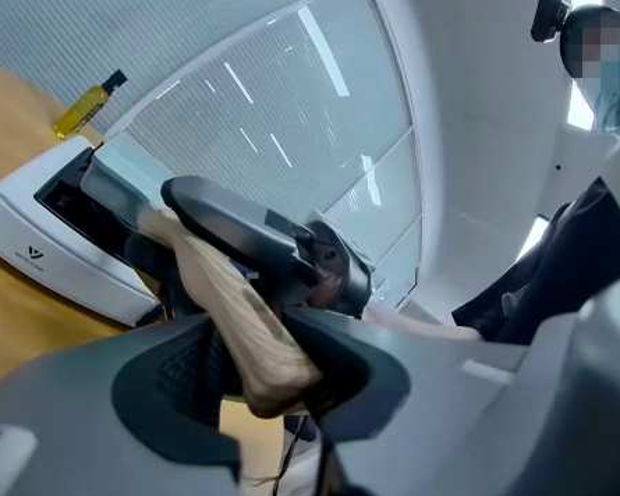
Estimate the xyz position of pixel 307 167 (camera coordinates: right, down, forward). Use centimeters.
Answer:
(-0.5, -43.7, 110.4)

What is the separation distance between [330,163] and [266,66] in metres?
0.643

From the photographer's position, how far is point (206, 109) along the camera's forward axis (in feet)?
2.161

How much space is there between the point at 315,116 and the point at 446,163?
6.364 ft

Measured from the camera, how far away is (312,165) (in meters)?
1.113

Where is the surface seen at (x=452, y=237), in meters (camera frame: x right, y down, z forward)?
(2.118, -0.091, 2.979)

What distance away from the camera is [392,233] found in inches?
81.82

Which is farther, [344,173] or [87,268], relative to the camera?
[344,173]

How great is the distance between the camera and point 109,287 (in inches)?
5.77

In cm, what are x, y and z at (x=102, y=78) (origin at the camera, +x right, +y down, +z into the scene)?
(-71.0, -58.1, 35.6)

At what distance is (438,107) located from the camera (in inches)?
63.16

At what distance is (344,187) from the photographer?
135.2 centimetres

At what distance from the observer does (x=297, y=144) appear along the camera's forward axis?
993 millimetres

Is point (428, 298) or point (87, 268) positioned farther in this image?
point (428, 298)

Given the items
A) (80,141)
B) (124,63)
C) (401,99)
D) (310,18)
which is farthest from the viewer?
(401,99)

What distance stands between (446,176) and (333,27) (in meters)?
2.142

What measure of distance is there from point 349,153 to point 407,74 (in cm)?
79.9

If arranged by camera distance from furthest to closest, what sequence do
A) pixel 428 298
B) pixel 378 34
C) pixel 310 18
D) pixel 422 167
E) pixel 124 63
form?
pixel 428 298
pixel 422 167
pixel 378 34
pixel 310 18
pixel 124 63

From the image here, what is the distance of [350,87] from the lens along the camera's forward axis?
99.1 centimetres

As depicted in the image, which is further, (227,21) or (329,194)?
(329,194)

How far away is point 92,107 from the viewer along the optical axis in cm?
22.2

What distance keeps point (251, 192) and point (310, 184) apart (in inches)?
14.11

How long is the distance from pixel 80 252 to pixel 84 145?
230mm
